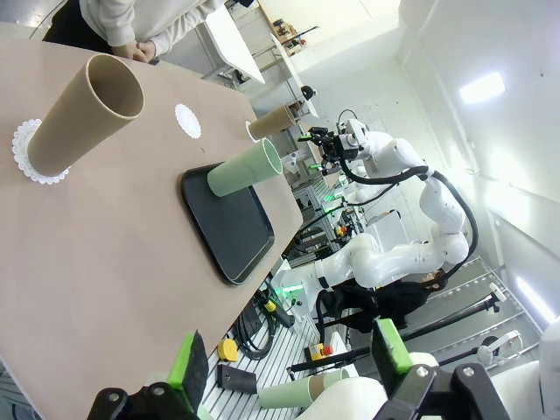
How wide does the hand have to open to take the mint cup @ [259, 164]? No need to be exact. Tell me briefly.
Answer: The span of the mint cup @ [259, 164] from edge to edge is 70mm.
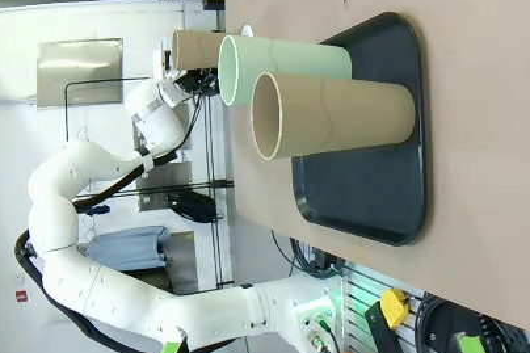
How wide does the hand have to open to take the cup @ [302, 113]? No need to be exact. Tell me briefly.
Answer: The span of the cup @ [302, 113] from edge to edge is 70mm.
